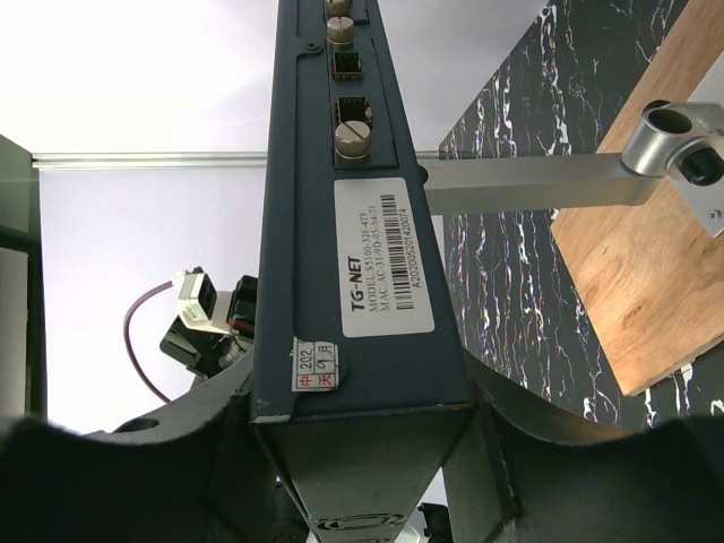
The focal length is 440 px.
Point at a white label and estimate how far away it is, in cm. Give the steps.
Pixel: (382, 285)
Endpoints: (339, 259), (420, 254)
Size in the image = √((420 - 339)² + (259 - 254)²) = 81 px
Actual size ≈ 2.0 cm
Depth = focal length · actual size / size in the image = 440 · 2.0 / 81 = 10.9 cm
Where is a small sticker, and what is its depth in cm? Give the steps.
Pixel: (315, 359)
Endpoints: (314, 342), (314, 390)
Size in the image = 390 - 342 = 48 px
Actual size ≈ 1.0 cm
Depth = focal length · actual size / size in the image = 440 · 1.0 / 48 = 9.2 cm
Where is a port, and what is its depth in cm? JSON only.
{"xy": [347, 62], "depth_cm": 15.6}
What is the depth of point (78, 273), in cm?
103.6
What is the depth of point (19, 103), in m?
0.80
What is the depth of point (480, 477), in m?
0.08
